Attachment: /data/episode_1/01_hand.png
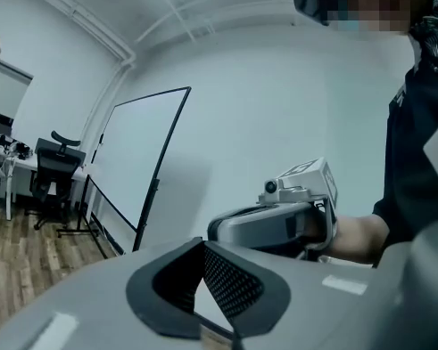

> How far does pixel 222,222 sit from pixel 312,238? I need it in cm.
12.4
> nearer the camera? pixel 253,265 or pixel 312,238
pixel 253,265
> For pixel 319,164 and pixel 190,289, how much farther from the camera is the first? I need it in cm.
7.6
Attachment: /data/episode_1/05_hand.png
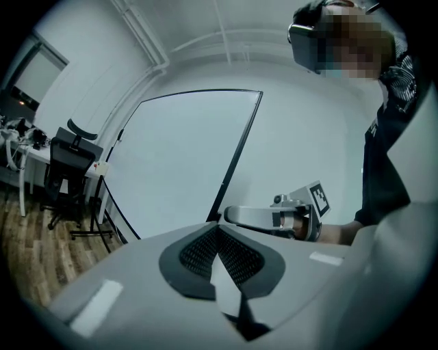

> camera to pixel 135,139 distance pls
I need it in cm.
63.6
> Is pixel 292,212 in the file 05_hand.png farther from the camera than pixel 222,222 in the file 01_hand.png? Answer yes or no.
yes
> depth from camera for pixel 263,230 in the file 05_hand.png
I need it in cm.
12.6
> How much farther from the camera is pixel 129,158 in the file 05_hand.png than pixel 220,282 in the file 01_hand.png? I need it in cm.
50.8
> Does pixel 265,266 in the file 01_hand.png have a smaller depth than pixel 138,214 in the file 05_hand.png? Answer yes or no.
yes
